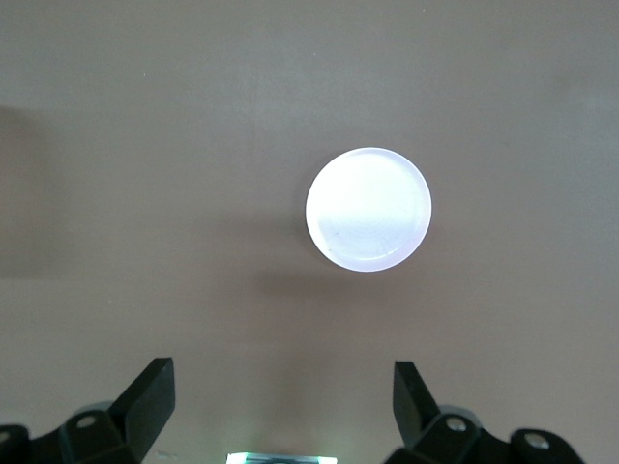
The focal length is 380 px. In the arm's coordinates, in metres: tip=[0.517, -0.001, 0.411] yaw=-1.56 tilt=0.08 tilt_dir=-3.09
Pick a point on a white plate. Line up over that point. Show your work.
White plate: pixel (368, 208)
Going straight down, the gripper lands at: (301, 220)
Error right in the image ≈ 0.102 m
Error up in the image ≈ 0.019 m
Image right, in the arm's axes = (cos(yaw), sin(yaw)) = (cos(-1.56), sin(-1.56)) = (0.011, -1.000)
Image up, in the arm's axes = (-sin(yaw), cos(yaw)) = (1.000, 0.011)
Move = error right × image right + error up × image up = 0.102 × (0.011, -1.000) + 0.019 × (1.000, 0.011) = (0.020, -0.102) m
Target = tip + move = (0.517, -0.001) + (0.020, -0.102) = (0.537, -0.103) m
Distance to move = √(0.020² + (-0.102)²) = 0.104 m
Lined up already (within 0.02 m)? 0.104 ≥ 0.02, so no
